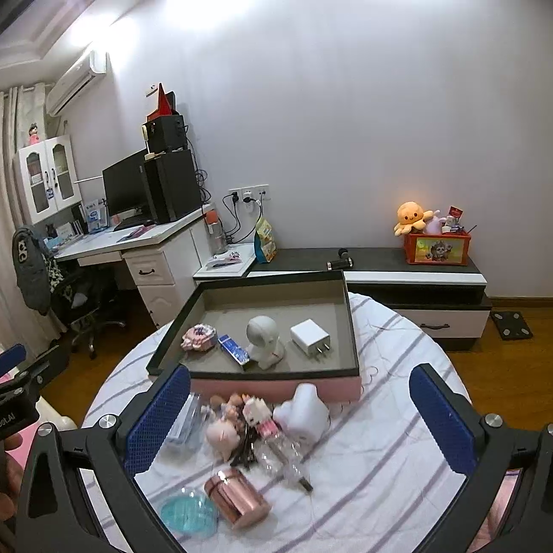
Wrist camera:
If the blue stick at column 235, row 351 were pushed to the low cabinet at column 414, row 276, would it move closer to the viewer or farther from the viewer? Answer: farther
The low cabinet at column 414, row 276 doesn't move. Which way, right or left, does the blue stick at column 235, row 351 need to travel in the image to reach it? Answer: right
To bring the white charger at column 310, row 335 to the low cabinet at column 414, row 276, should the robot move it toward the left or the right side of the image? Answer: right
is the copper tin at column 237, row 497 down or up from the white bust at column 301, row 411 in the photo? one word answer Answer: down
If the low cabinet at column 414, row 276 stays put, which way does the white bust at column 301, row 411 go to reach it, right or left? Answer: right
The copper tin at column 237, row 497 is the destination. Which way should the low cabinet at column 414, row 276 be pushed: left or right? Answer: left
To get the blue stick at column 235, row 351 to the copper tin at column 237, row 497, which way does it have to go in the frame: down or up? Answer: down
For grasp planning: is the width of the white charger at column 310, row 335 more than 3.2 centimeters? Answer: Yes.
